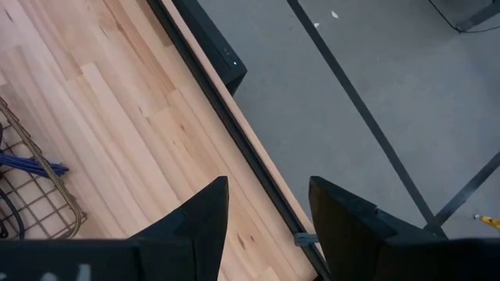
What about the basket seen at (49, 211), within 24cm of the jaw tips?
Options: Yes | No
No
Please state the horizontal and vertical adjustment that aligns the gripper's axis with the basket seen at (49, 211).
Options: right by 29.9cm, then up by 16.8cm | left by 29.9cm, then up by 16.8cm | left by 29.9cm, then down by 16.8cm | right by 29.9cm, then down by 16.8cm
left by 29.9cm, then down by 16.8cm
